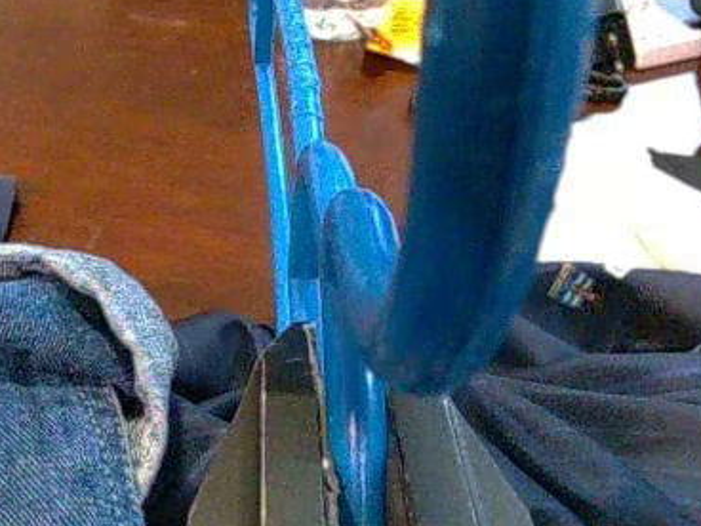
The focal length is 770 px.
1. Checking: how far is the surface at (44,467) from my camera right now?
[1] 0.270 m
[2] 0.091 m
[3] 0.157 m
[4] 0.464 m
3
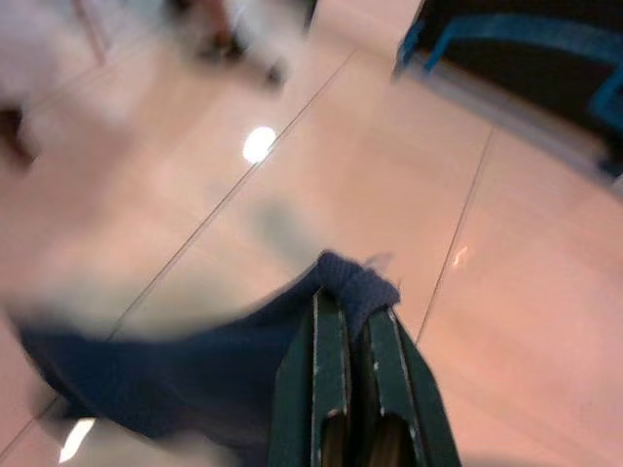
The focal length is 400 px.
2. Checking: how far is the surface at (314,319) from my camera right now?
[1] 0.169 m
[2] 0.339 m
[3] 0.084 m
3
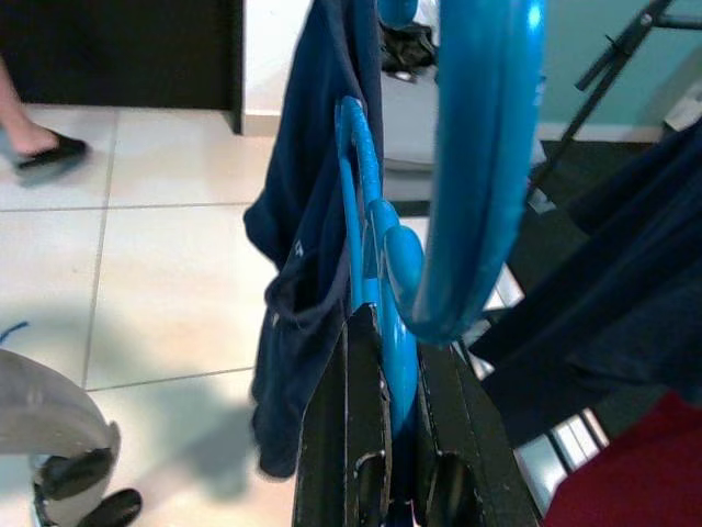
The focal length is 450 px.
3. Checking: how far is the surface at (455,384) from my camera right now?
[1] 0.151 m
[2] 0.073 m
2
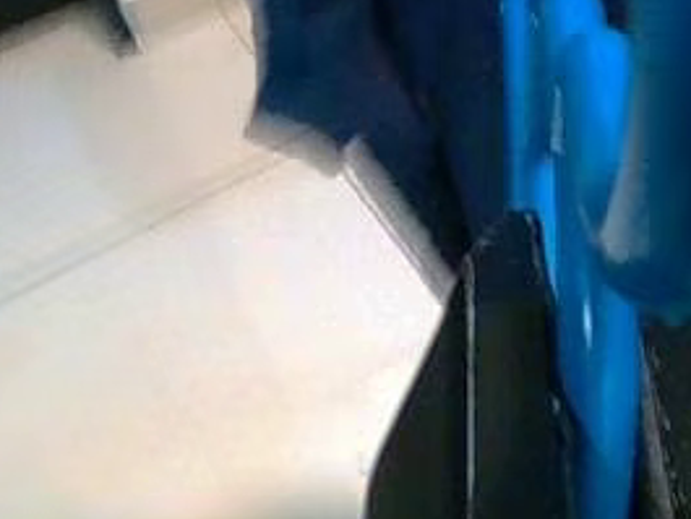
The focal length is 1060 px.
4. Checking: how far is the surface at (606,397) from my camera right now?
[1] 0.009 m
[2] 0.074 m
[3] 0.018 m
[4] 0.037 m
2
